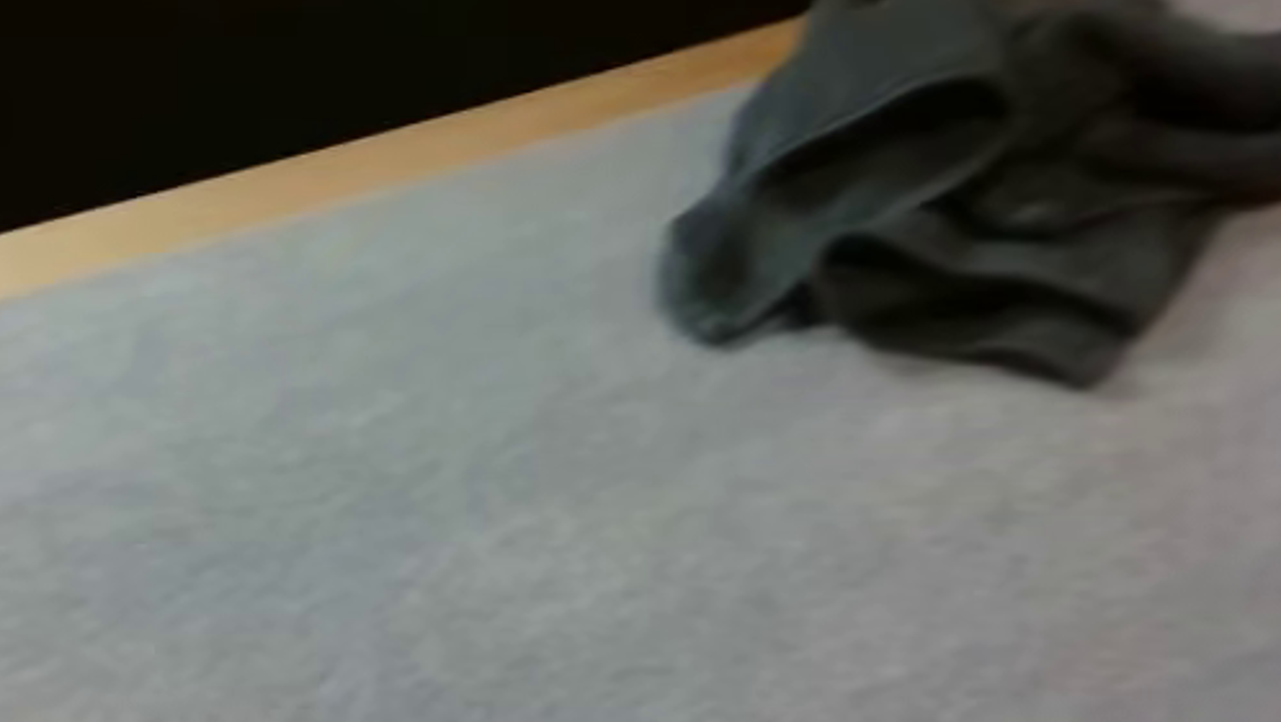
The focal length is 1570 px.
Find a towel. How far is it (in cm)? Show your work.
Pixel: (996, 156)
Endpoints: (726, 142), (1279, 201)
Apparent span = √((1279 - 726)² + (201 - 142)²) = 556 px
Actual span ≈ 21.7 cm
Depth = focal length × actual span / apparent span = 1570 × 21.7 / 556 = 61.3 cm
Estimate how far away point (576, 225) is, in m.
0.65
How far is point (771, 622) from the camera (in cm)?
47.6
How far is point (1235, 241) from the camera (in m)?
0.60
